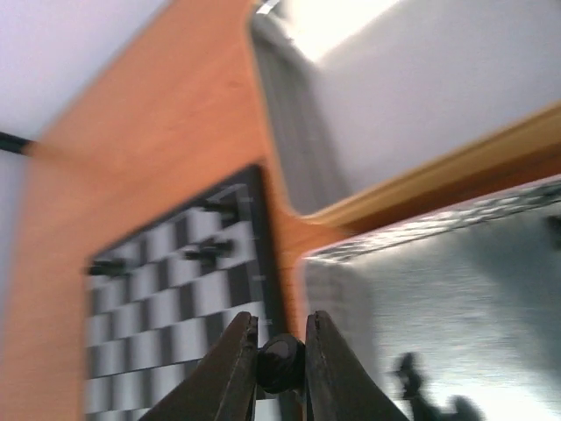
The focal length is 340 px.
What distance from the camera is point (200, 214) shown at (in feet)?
1.007

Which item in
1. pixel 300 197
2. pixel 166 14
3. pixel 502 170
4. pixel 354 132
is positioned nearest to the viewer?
pixel 502 170

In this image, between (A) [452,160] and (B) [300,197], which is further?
(B) [300,197]

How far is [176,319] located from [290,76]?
228mm

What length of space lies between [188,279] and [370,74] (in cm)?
22.1

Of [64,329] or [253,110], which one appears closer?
[253,110]

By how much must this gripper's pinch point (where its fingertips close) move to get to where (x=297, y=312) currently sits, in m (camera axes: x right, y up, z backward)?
(0.011, -0.041, -0.149)

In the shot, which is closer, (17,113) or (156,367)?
(156,367)

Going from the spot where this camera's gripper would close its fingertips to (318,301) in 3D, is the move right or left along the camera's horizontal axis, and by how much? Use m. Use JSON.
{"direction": "right", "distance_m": 0.021}

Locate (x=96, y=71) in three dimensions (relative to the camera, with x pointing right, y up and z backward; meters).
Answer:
(-0.330, 0.247, -0.611)

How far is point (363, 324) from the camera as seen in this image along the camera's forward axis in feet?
0.695

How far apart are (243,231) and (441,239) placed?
0.143m

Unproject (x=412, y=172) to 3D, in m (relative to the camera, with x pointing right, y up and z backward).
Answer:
(0.061, 0.017, -0.159)

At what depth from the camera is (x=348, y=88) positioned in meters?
0.255

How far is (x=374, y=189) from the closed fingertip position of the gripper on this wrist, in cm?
9.5

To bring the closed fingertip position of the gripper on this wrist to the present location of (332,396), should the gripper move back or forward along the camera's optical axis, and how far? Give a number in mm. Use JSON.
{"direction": "back", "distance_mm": 42}

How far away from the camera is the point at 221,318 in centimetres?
26.7

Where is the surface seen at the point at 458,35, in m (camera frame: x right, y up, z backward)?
(0.112, 0.109, -0.212)

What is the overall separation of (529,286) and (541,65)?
11.7 centimetres

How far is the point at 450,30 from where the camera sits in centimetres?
21.6

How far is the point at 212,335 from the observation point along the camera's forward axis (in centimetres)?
26.9

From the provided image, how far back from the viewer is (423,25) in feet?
0.748

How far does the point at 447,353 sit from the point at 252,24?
25.6cm

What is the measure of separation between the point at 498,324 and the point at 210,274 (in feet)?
0.662

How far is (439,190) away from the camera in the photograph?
0.188 m

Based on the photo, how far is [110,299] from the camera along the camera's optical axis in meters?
0.373

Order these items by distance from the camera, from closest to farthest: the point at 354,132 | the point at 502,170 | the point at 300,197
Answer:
the point at 502,170, the point at 300,197, the point at 354,132
